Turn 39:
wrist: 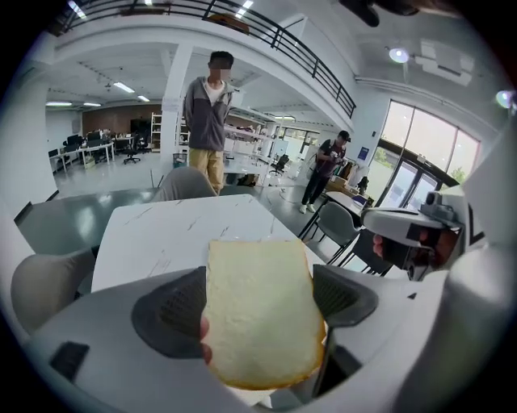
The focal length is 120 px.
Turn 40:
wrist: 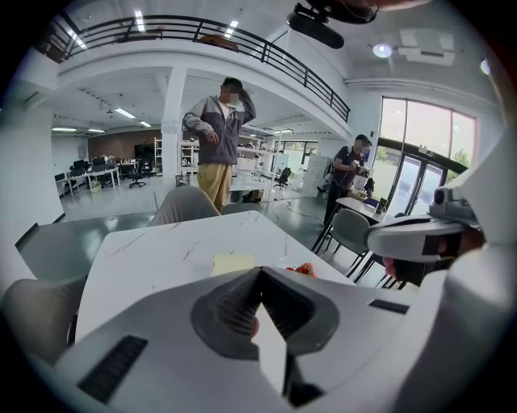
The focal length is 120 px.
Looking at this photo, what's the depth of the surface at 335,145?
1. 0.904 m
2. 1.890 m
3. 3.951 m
3
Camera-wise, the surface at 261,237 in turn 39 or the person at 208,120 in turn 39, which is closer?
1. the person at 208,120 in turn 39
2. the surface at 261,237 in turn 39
2
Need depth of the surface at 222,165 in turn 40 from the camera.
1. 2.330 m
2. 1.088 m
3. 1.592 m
2
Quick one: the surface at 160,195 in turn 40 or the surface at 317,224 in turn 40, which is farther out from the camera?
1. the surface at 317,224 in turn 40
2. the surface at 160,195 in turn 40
1
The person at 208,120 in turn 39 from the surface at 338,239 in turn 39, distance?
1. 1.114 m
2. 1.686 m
2
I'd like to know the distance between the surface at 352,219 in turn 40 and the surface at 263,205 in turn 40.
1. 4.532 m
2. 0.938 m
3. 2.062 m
3
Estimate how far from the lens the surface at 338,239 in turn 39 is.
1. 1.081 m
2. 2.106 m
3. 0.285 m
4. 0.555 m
1
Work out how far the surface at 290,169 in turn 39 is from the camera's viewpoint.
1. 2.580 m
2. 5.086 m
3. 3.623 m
2
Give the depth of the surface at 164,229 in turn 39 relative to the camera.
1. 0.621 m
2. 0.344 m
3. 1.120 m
2
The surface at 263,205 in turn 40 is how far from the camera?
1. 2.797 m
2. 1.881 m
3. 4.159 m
1
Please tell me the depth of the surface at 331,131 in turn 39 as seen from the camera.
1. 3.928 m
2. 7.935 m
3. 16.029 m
1
